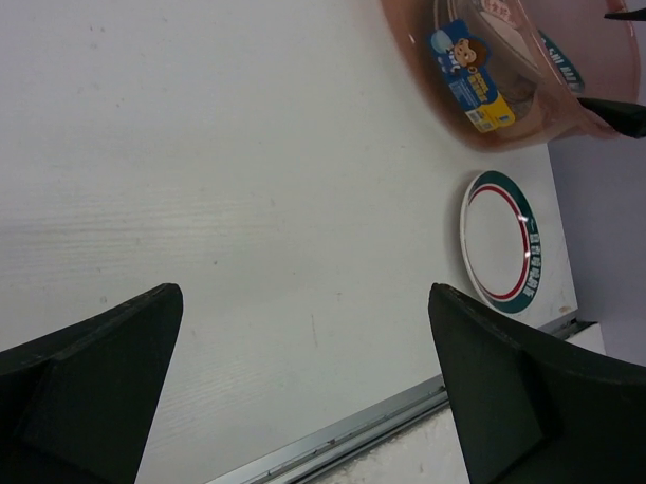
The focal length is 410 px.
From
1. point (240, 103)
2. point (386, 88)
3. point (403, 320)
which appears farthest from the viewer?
point (386, 88)

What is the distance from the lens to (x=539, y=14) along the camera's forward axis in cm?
67.1

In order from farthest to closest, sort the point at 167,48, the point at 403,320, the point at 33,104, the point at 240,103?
the point at 403,320, the point at 240,103, the point at 167,48, the point at 33,104

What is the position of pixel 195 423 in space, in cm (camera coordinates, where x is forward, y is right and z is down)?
(30.6, -9.6, 13.6)

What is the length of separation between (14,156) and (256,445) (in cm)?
27.3

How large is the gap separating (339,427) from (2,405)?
359mm

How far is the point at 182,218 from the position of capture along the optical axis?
12.64 inches

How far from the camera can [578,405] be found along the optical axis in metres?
0.065

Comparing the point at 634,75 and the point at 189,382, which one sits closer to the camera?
the point at 189,382

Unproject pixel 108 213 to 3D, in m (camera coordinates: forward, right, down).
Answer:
(0.289, -0.152, -0.020)

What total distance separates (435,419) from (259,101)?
1.254 ft

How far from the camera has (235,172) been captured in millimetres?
354

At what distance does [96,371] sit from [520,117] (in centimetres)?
51.6

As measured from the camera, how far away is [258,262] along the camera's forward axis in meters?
0.355

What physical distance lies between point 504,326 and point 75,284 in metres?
0.271

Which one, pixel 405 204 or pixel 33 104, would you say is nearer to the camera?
pixel 33 104

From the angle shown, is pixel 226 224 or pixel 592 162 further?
pixel 592 162

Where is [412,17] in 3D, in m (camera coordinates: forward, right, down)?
(0.483, 0.105, -0.263)

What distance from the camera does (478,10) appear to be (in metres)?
0.418

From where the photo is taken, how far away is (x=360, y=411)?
15.80 inches

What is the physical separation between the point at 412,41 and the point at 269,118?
23.3cm

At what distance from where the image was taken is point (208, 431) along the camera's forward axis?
0.311 m

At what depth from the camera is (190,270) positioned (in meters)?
0.319
